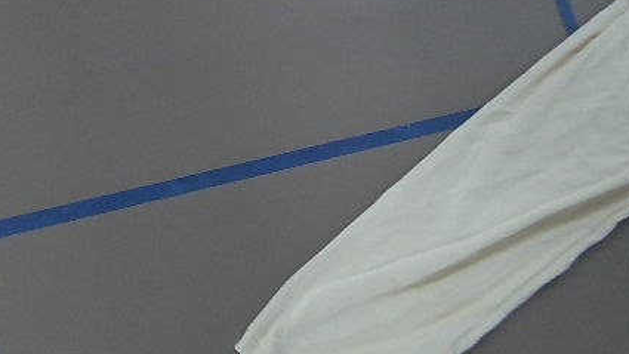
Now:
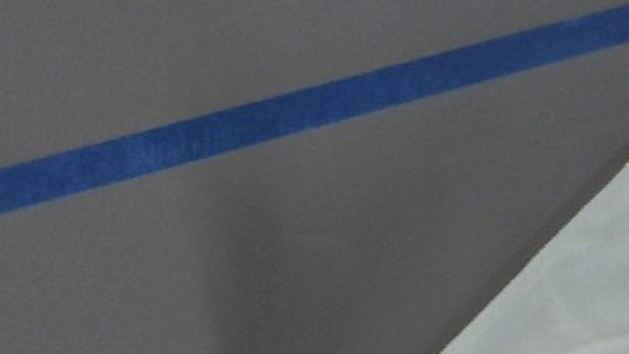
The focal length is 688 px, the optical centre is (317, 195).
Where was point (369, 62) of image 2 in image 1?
[269, 156]
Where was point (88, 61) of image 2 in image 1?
[156, 154]
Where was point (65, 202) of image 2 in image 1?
[144, 208]
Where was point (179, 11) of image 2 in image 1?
[192, 135]
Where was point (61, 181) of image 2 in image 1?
[143, 200]
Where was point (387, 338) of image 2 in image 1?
[273, 268]
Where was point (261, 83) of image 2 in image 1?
[224, 164]
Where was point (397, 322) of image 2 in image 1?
[277, 262]
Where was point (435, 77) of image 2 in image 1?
[297, 163]
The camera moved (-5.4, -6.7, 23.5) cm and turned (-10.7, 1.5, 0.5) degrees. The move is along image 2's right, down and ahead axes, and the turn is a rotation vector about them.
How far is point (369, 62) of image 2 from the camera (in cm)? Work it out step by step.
In image 1: (269, 156)
Lens distortion: small
Without the rotation = (269, 156) rotated by (10.7, -1.5, -0.5) degrees = (248, 24)
Parallax in x = 248 − 369 = -121 px
Pixels from centre = 248 − 317 = -69 px
Depth = (focal length × move right − pixels from centre × move ahead) ÷ parallax = (688 × (-5.4) − (-69) × 23.5) ÷ (-121) = (-3715.2 − (-1621.5)) ÷ (-121) = -2093.7 ÷ (-121) = 17.3 cm
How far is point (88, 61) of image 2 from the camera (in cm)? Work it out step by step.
In image 1: (156, 154)
Lens distortion: small
Without the rotation = (156, 154) rotated by (10.7, -1.5, -0.5) degrees = (131, 23)
Parallax in x = 131 − 88 = 43 px
Pixels from centre = 131 − 317 = -186 px
Depth = (focal length × move right − pixels from centre × move ahead) ÷ parallax = (688 × (-5.4) − (-186) × 23.5) ÷ 43 = (-3715.2 − (-4371)) ÷ 43 = 655.8 ÷ 43 = 15.3 cm
